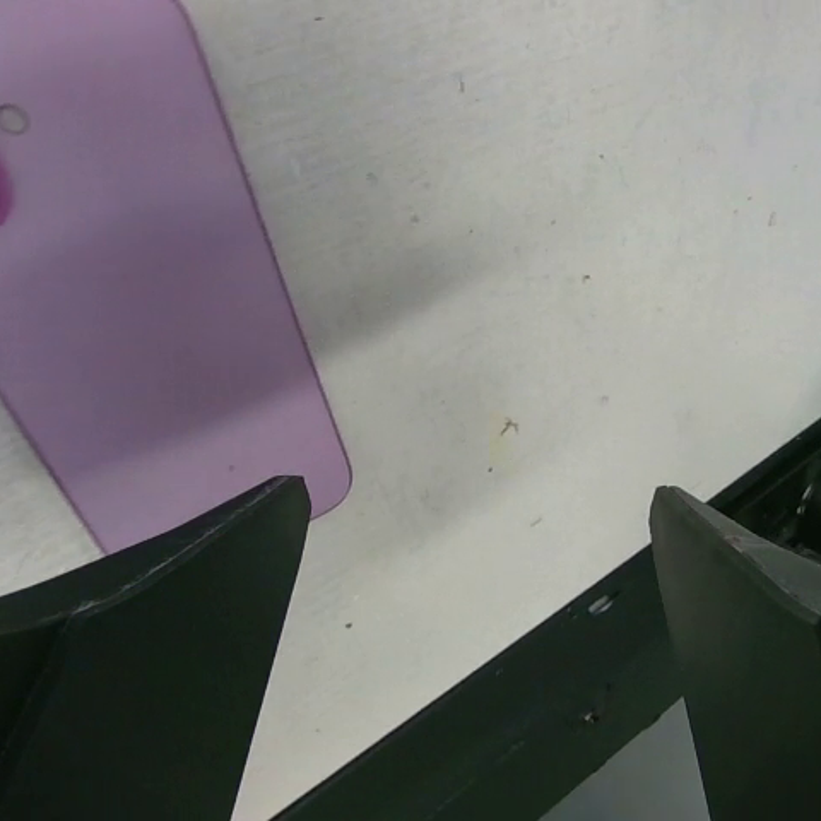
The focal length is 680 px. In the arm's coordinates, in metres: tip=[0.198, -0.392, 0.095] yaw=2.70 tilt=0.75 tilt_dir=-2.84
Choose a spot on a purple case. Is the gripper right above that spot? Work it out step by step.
Purple case: at (127, 291)
Going straight down, the gripper lands at: (345, 392)
Gap right in the image ~ -0.053 m
Gap up in the image ~ 0.038 m
Image right, in the arm's axes = (cos(yaw), sin(yaw)) = (cos(2.70), sin(2.70)) = (-0.904, 0.427)
Image up, in the arm's axes = (-sin(yaw), cos(yaw)) = (-0.427, -0.904)
Move = gap right * image right + gap up * image up = -0.053 * (-0.904, 0.427) + 0.038 * (-0.427, -0.904) = (0.032, -0.057) m
Target = tip + move = (0.198, -0.392) + (0.032, -0.057) = (0.230, -0.449) m
Length of the move = sqrt(0.032**2 + (-0.057)**2) = 0.065 m
Lined up (within 0.02 m)? 0.065 >= 0.02, so no
